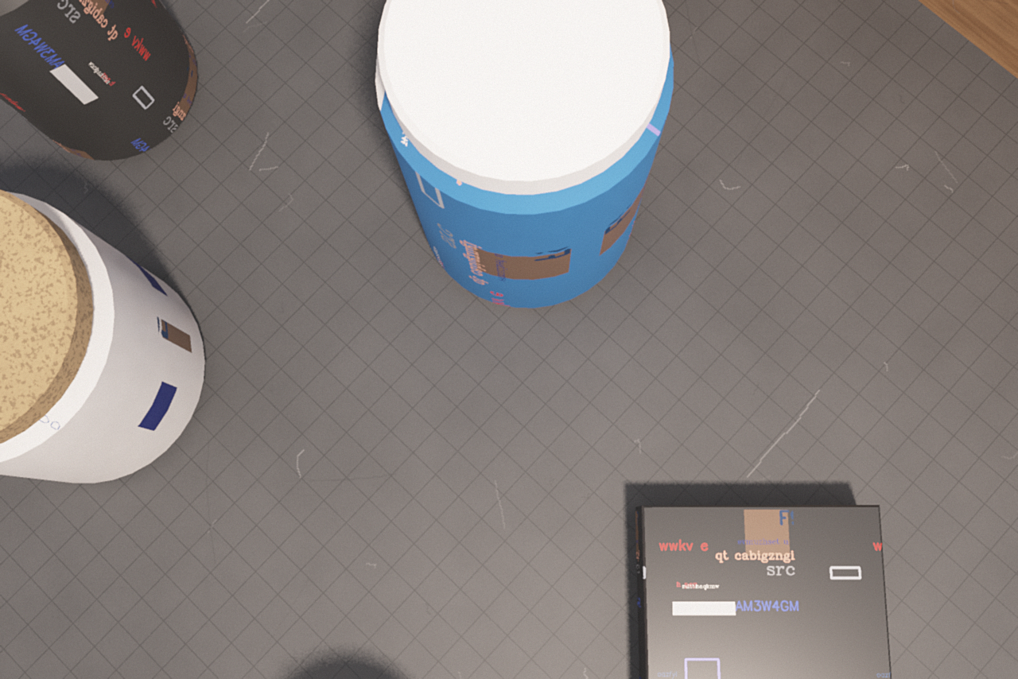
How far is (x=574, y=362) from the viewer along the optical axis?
0.41 metres

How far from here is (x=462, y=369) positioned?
406 mm

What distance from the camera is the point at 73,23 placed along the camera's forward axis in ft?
1.09

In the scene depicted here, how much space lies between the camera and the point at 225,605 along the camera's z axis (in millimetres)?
391

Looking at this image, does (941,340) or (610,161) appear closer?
(610,161)

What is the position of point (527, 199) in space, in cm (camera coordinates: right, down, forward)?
(0.5, -3.9, 28.4)

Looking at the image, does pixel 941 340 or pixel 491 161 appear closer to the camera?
pixel 491 161

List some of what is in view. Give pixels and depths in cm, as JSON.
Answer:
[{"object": "jar", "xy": [525, 133], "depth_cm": 27.0}]

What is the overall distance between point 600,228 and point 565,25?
70 mm

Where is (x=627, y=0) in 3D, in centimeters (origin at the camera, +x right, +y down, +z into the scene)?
(3.2, -9.3, 27.6)

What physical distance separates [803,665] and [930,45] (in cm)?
26.0

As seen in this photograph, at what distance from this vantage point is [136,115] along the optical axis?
0.40 meters

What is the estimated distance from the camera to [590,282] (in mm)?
394

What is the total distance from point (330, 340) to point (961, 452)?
0.829ft

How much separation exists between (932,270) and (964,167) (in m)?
0.05

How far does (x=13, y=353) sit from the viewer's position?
0.29 metres

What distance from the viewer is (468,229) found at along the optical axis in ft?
1.03

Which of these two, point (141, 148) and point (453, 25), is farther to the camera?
point (141, 148)
